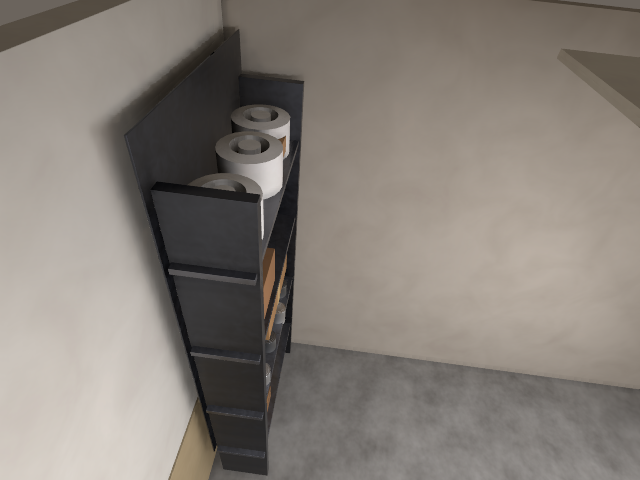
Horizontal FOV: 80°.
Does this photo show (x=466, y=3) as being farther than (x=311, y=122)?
No

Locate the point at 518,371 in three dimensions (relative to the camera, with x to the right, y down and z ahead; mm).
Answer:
(1917, 1270, 3685)

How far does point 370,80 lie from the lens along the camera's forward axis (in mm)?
2044

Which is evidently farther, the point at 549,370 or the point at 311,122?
the point at 549,370

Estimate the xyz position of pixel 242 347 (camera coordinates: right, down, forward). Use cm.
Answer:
(-35.3, 49.0, 174.0)

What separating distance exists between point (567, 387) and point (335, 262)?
2631mm

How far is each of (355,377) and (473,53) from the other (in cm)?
277.5

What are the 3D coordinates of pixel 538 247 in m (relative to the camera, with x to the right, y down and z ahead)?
(1.527, 0.052, 2.668)

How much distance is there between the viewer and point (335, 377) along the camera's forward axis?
3.518 meters

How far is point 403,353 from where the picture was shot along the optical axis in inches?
145.14

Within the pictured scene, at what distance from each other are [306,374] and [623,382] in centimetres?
301.1

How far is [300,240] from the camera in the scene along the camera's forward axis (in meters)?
2.857

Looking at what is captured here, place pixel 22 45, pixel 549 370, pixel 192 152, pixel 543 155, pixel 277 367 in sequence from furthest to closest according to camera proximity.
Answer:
pixel 549 370
pixel 277 367
pixel 543 155
pixel 192 152
pixel 22 45

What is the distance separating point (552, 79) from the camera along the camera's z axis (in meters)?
1.948

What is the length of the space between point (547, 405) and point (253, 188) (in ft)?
11.551

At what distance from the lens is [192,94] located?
1.442 meters

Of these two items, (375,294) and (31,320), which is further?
(375,294)

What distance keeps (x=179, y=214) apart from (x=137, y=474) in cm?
117.4

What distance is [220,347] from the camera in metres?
1.759

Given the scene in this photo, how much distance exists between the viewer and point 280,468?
2.925 meters

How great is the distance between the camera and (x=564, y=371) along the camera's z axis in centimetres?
360.7

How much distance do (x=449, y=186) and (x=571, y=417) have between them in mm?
2593

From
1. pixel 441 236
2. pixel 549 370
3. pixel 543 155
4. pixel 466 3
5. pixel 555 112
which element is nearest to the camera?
pixel 466 3
